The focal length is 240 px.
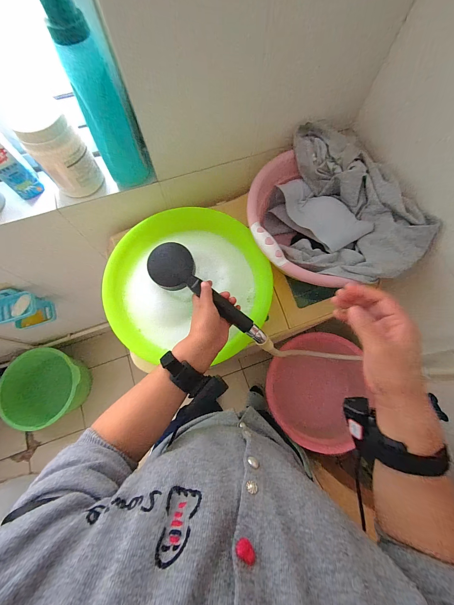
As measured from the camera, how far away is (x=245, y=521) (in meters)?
0.211

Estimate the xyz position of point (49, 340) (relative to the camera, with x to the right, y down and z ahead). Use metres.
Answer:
(-0.892, 0.189, 1.212)

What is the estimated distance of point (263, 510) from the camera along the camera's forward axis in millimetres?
221

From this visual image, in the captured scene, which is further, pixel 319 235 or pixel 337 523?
pixel 319 235

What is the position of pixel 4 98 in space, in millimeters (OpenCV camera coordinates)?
(-430, -394, 466)

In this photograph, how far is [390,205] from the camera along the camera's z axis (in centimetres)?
53.4

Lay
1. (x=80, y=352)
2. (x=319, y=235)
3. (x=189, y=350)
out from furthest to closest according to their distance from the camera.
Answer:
(x=80, y=352) → (x=319, y=235) → (x=189, y=350)

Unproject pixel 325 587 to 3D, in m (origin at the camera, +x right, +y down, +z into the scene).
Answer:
(0.074, 0.216, 0.183)

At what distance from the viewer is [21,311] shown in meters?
0.780

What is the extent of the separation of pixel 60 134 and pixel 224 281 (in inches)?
17.16

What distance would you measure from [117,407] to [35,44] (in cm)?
71.6

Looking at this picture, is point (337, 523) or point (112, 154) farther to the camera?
point (112, 154)

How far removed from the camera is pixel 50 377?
3.761ft

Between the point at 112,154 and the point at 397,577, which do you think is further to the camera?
the point at 112,154

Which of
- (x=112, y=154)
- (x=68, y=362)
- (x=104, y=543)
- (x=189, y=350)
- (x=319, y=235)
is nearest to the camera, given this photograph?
(x=104, y=543)

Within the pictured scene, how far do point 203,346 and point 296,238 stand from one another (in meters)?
0.425

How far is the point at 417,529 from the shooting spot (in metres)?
0.269

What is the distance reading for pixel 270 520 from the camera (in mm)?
214

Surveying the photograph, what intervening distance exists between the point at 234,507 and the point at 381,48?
0.811 metres

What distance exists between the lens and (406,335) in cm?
26.8

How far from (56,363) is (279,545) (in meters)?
1.302

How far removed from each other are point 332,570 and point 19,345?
147.5 cm

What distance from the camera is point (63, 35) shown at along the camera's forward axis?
365 millimetres
